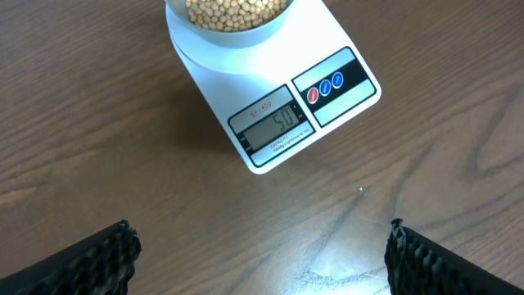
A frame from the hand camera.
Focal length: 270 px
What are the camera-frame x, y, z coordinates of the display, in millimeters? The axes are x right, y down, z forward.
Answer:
9, -20, 254
